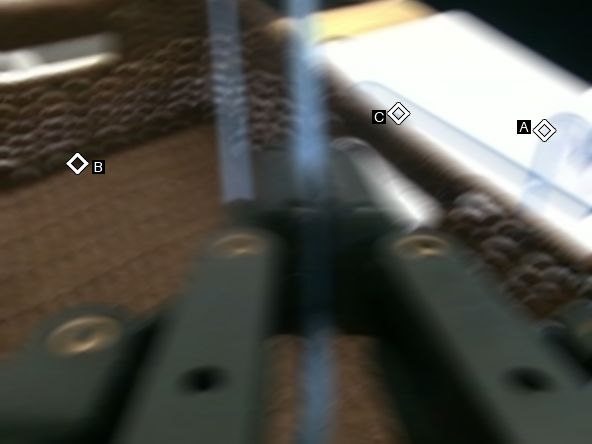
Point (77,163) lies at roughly 33.2 cm from the camera.
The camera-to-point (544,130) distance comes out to 55.2 cm.
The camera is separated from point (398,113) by 49.9 cm.
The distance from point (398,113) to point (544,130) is 19.0 cm.
